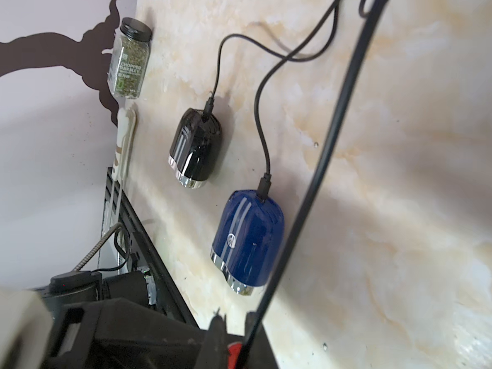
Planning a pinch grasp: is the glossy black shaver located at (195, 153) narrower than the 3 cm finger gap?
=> No
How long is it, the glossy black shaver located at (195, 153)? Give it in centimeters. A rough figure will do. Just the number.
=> 7
